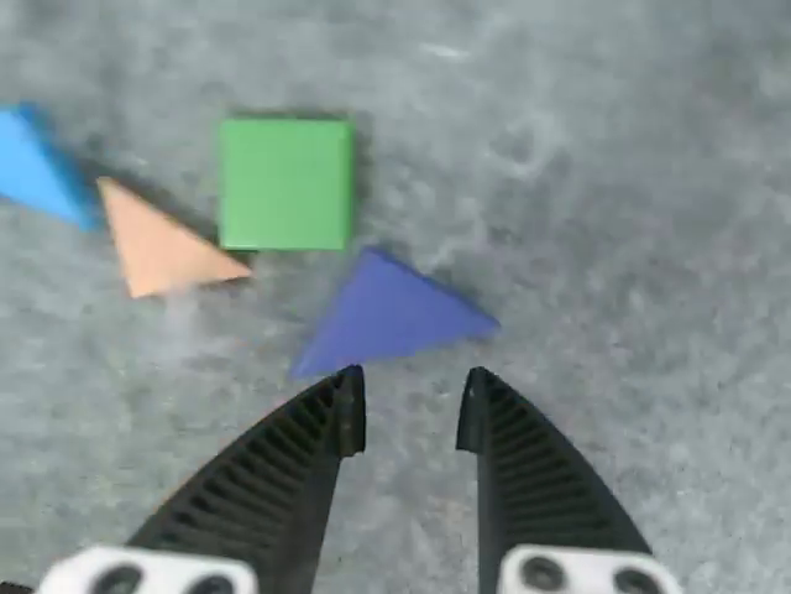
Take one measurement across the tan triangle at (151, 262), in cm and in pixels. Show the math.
Real span ≈ 2.6 cm
Edge pixels: (131, 294), (178, 221)
Span in the image = √((178 − 131)² + (294 − 221)²) = 87 px
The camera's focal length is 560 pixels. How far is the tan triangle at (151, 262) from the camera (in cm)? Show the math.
Distance = focal length × real span ÷ span in the image = 560 × 2.6 ÷ 87 = 16.7 cm
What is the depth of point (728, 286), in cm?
18.3
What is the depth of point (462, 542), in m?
0.203
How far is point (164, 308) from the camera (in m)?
0.169
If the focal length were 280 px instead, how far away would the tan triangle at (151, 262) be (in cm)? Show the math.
Distance = focal length × real span ÷ span in the image = 280 × 2.6 ÷ 87 = 8.4 cm
